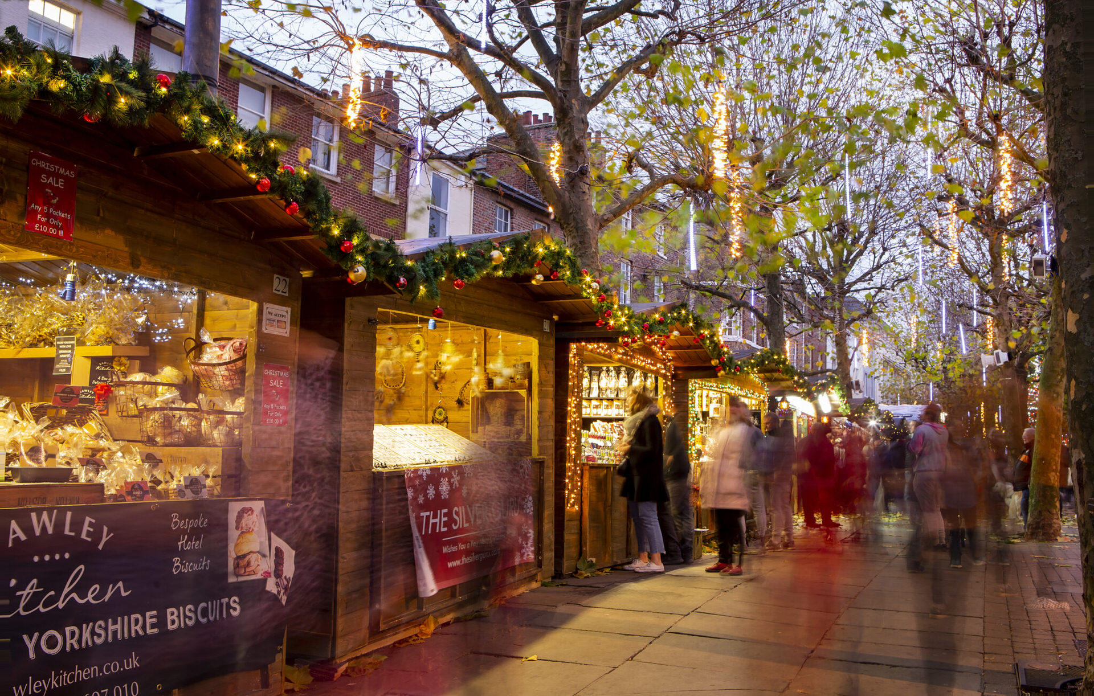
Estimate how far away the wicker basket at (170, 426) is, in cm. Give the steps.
Edge pixels: (140, 426), (201, 426)
Actual span: about 36.4 cm
Span in the image = 201 - 140 = 61 px
Focal length: about 800 px
Depth = focal length * actual span / span in the image = 800 * 36.4 / 61 = 477.4 cm
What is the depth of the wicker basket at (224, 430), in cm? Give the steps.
Edge pixels: (201, 428), (242, 428)
Actual span: about 25.0 cm
Span in the image = 242 - 201 = 41 px
Depth = focal length * actual span / span in the image = 800 * 25.0 / 41 = 487.8 cm
